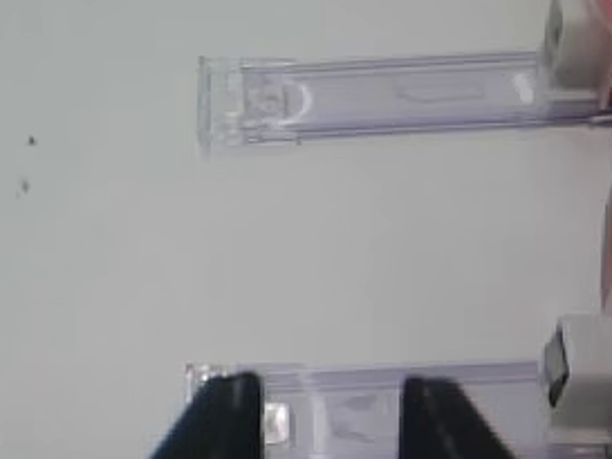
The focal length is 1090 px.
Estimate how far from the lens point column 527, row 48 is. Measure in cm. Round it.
About 38 cm.

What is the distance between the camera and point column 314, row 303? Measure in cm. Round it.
Point column 314, row 303 sits about 34 cm away.

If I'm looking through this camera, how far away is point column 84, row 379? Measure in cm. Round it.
33 cm.

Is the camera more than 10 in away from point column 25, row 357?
yes

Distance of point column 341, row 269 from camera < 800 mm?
yes

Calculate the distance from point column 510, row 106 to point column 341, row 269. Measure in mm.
Looks like 82 mm.

